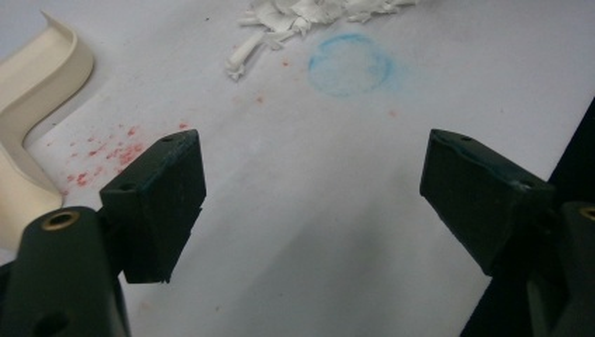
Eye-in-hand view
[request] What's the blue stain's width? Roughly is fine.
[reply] 5 cm
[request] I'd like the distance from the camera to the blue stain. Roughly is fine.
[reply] 17 cm
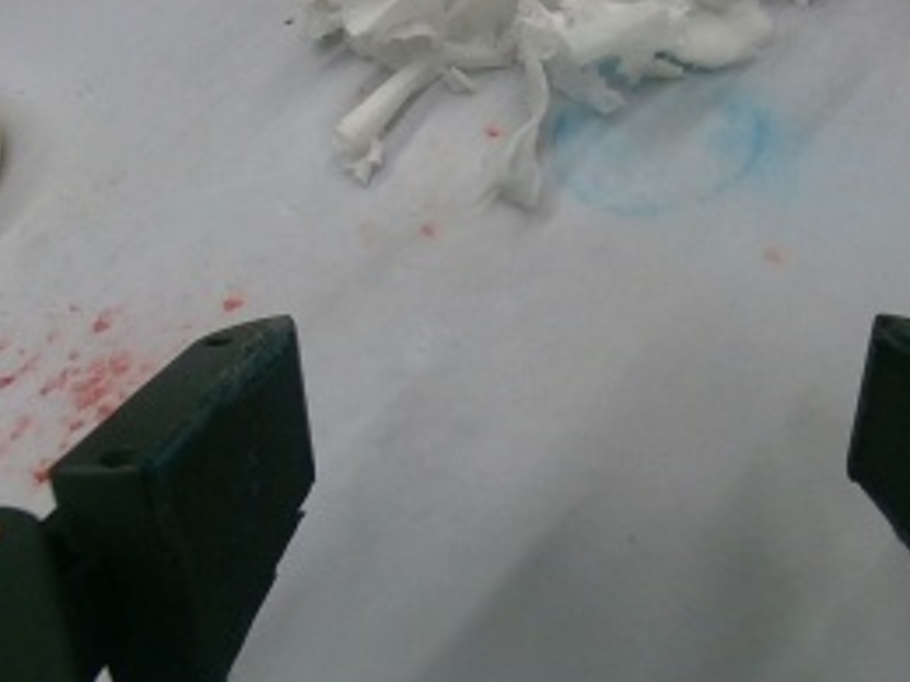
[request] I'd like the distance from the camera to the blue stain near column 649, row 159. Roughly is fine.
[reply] 16 cm
